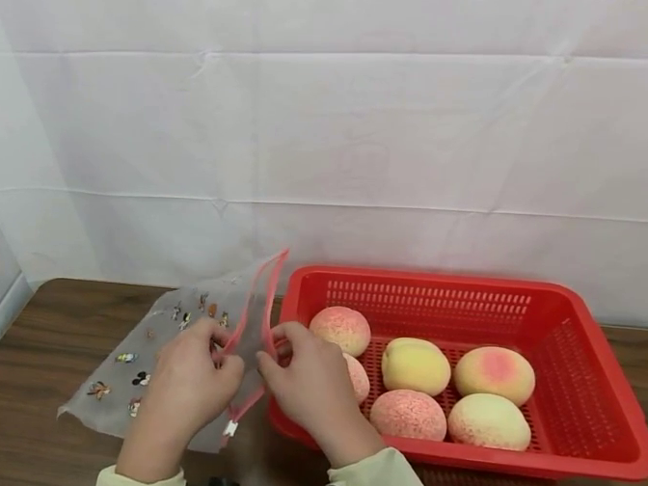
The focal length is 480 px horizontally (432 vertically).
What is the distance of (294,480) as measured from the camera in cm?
51.6

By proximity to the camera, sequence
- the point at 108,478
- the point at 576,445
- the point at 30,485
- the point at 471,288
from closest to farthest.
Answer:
the point at 108,478, the point at 30,485, the point at 576,445, the point at 471,288

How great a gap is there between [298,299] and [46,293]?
0.41 metres

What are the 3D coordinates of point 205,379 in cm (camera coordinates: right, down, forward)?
(-9.4, 12.2, 37.0)

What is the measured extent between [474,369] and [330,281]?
205 millimetres

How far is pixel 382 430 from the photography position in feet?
1.66

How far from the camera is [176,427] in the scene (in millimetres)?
340

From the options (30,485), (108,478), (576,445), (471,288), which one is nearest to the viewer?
(108,478)

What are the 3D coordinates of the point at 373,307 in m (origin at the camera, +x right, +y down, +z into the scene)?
(0.064, 0.096, 0.649)

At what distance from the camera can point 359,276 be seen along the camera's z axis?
64.0 cm

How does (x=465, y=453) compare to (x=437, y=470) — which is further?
(x=437, y=470)

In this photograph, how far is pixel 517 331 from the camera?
2.205 feet

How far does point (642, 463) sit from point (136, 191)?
0.62m

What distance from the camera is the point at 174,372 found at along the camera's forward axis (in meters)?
0.37

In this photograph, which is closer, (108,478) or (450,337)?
(108,478)

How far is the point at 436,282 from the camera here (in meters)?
0.64

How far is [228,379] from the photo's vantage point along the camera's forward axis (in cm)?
38.7

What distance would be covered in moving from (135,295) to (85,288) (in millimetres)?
87

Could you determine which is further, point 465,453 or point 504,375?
point 504,375

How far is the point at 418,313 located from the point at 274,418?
0.28 m

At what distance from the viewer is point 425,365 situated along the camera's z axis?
565 millimetres

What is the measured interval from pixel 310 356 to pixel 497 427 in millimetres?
230

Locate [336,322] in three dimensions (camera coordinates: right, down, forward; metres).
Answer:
(0.016, 0.110, 0.602)
